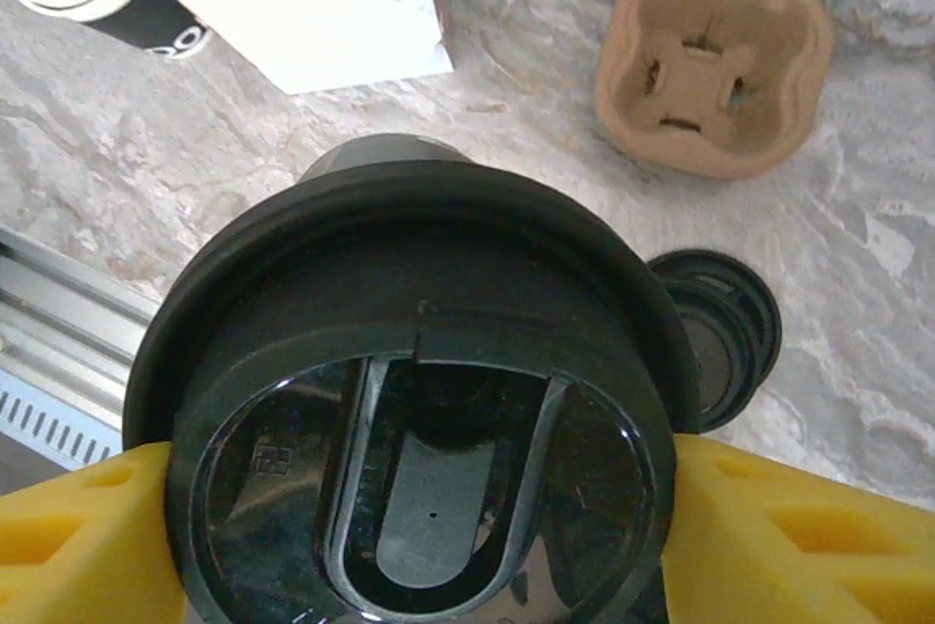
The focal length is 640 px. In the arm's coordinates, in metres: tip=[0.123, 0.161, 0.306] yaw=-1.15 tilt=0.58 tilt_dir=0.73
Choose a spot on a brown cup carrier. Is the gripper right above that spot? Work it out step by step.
Brown cup carrier: at (719, 43)
Spot straight below the gripper: (423, 476)
Offset right in the picture: about 0.119 m
Offset up in the picture: about 0.167 m
Picture right, in the arm's axes = (cos(yaw), sin(yaw)) = (cos(-1.15), sin(-1.15)) = (0.408, -0.913)
Picture up, in the arm's axes = (-sin(yaw), cos(yaw)) = (0.913, 0.408)
Move = offset right * picture right + offset up * picture up = 0.119 * (0.408, -0.913) + 0.167 * (0.913, 0.408) = (0.201, -0.041) m
Target = tip + move = (0.123, 0.161) + (0.201, -0.041) = (0.324, 0.120) m
Distance to move = sqrt(0.201^2 + (-0.041)^2) = 0.205 m
Lined up (within 0.02 m)? 0.205 >= 0.02, so no
